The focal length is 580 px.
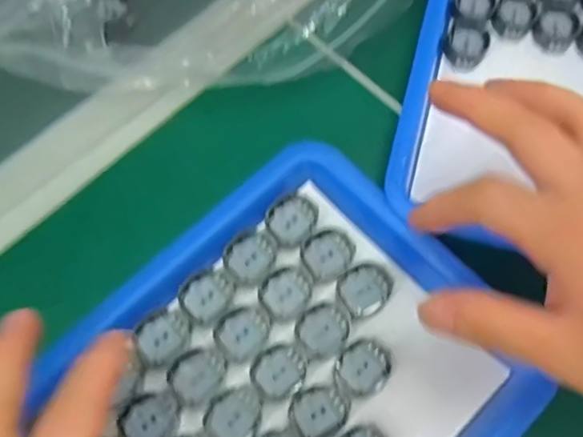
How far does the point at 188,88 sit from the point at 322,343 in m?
0.164

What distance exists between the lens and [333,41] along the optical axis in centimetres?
35.7

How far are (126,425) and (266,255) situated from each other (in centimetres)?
10.5

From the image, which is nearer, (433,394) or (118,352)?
(118,352)

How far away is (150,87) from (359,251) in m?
0.152

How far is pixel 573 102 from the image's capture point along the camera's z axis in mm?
233

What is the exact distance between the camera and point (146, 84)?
33.2 cm

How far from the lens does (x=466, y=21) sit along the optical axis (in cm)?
35.6

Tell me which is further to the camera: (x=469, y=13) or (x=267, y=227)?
(x=469, y=13)

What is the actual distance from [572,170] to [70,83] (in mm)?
253

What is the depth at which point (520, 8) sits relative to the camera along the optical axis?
1.167 ft

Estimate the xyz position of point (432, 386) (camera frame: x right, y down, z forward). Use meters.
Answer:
(0.070, 0.083, 0.287)

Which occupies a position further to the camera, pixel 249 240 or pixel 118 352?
pixel 249 240

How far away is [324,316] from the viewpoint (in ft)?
0.952

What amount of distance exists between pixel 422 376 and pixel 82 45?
0.879 feet

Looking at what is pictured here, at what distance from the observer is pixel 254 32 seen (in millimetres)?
357

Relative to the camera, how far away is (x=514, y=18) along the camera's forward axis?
35.4 centimetres

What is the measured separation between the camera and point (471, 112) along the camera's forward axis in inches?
9.66

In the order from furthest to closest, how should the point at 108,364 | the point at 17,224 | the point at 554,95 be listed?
the point at 17,224, the point at 554,95, the point at 108,364

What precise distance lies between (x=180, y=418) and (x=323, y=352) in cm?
7.4

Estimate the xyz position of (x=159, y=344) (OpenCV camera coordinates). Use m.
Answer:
(-0.064, 0.061, 0.282)

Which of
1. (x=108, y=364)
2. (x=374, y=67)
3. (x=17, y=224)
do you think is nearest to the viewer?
(x=108, y=364)

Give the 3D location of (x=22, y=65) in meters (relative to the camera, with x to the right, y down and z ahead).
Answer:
(-0.140, -0.080, 0.302)
